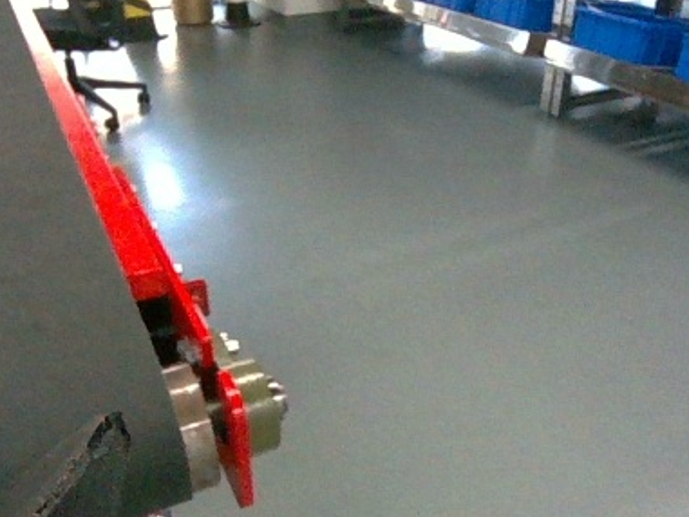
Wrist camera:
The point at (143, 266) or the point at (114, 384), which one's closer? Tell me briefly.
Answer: Closer: the point at (114, 384)
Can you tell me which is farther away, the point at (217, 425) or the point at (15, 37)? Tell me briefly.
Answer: The point at (15, 37), I'd say.
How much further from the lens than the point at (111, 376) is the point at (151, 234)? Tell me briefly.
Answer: Estimated 15.3 centimeters.
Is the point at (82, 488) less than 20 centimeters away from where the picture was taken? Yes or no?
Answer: Yes.
